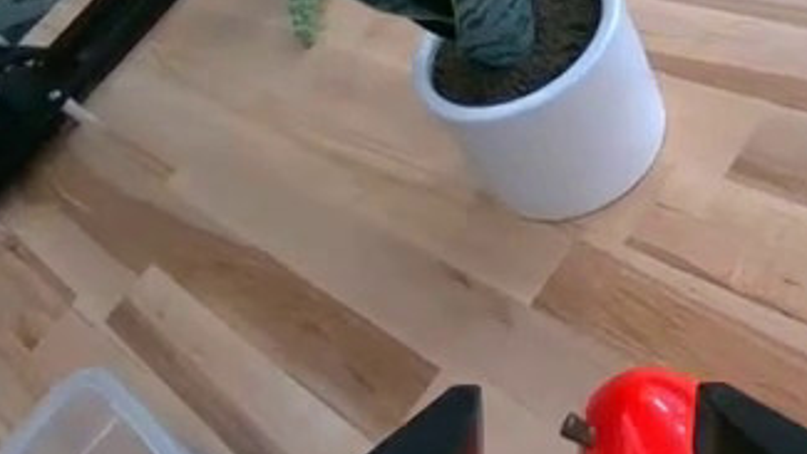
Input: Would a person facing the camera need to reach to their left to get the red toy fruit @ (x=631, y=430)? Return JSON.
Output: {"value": "yes"}
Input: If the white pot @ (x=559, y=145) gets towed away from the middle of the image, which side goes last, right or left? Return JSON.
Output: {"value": "left"}
